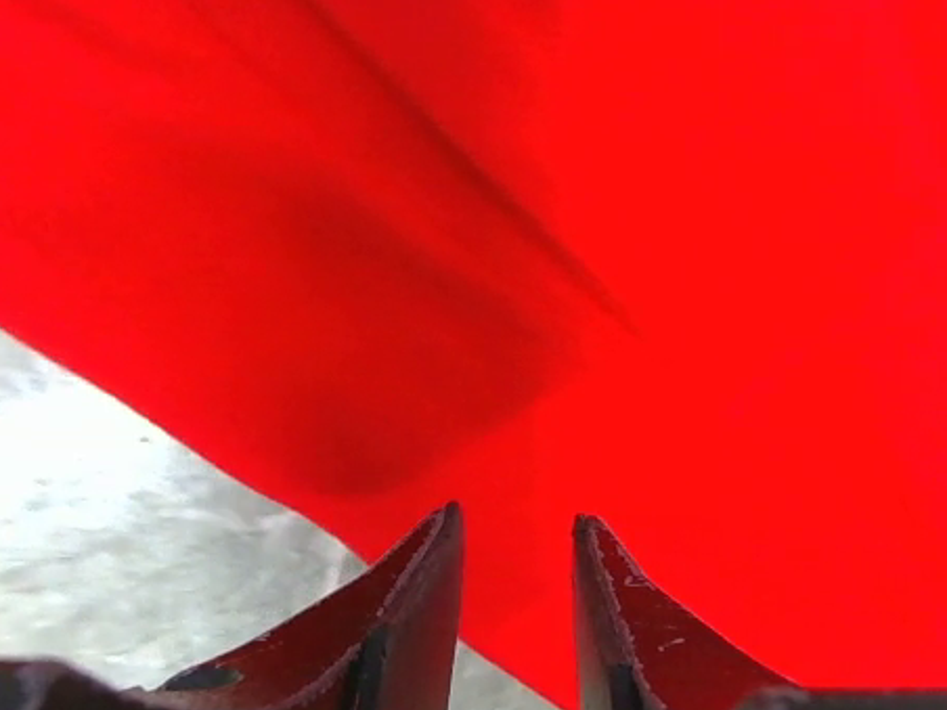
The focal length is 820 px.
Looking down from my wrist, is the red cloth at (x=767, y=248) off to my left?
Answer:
no
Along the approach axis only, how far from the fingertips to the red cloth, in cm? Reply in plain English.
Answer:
Roughly 8.0 centimeters ahead of the tips.
